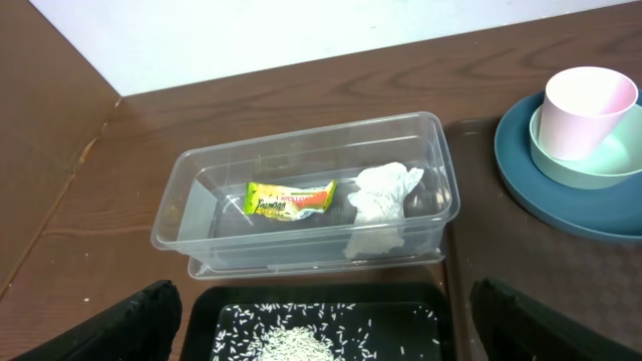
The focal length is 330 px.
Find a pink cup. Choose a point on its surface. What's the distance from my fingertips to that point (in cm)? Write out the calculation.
Where the fingertips would meet: pixel (320, 296), depth ≈ 9.5 cm
Pink cup: pixel (592, 93), depth ≈ 35.0 cm
Ahead = object depth - fingertip depth = 35.0 - 9.5 = 25.5 cm
Right of the fingertips ≈ 29.2 cm
Down from the fingertips ≈ -12.9 cm
Distance = sqrt(ahead^2 + right^2 + down^2) = sqrt(25.5^2 + 29.2^2 + (-12.9)^2) = 40.9 cm
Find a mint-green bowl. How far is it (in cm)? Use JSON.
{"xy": [598, 165], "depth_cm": 36.8}
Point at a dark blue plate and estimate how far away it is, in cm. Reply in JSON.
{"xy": [598, 215], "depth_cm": 34.2}
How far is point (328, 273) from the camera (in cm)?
37.9
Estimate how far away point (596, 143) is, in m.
0.347
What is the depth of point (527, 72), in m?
0.484
